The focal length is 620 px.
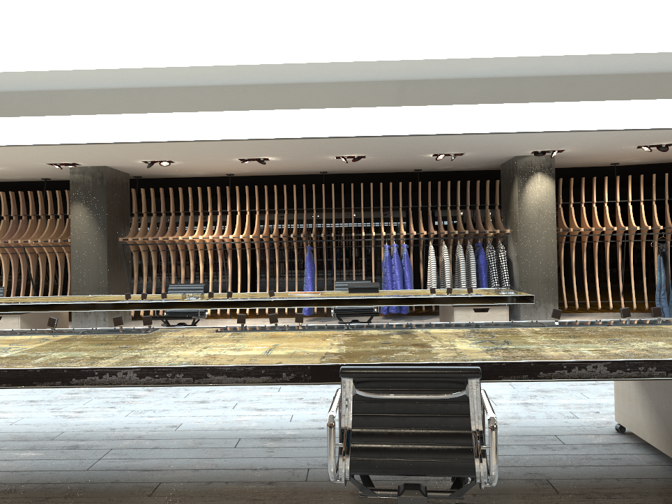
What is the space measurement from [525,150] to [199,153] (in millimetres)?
5117

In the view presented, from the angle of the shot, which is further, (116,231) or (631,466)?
(116,231)

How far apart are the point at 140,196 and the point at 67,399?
13198 millimetres

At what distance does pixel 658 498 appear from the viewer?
3.08 m

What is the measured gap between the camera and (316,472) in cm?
352

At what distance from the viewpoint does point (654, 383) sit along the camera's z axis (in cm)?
365

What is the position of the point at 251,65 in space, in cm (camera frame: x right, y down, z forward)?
(-69, -151, 500)

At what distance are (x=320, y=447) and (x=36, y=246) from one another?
361 inches

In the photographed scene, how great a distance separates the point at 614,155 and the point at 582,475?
850 centimetres

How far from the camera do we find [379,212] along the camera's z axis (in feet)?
60.8

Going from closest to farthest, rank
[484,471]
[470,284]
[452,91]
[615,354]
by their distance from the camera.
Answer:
[484,471] → [615,354] → [452,91] → [470,284]

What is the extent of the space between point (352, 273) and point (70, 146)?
11.0m

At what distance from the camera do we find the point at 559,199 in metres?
11.6

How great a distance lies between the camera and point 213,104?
5.57 m

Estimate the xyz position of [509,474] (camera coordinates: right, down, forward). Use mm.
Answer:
(956, 1227, 3438)

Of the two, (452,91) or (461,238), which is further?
(461,238)

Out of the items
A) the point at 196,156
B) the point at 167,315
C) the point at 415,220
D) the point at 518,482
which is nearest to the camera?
the point at 518,482

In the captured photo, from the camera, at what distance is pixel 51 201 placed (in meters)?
11.9

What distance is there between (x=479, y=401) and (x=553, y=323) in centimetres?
208

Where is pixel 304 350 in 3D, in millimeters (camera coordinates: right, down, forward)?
(-160, 507, 3200)

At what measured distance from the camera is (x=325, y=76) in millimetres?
5347

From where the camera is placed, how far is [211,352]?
3.19 meters

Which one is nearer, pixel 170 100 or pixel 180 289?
pixel 170 100
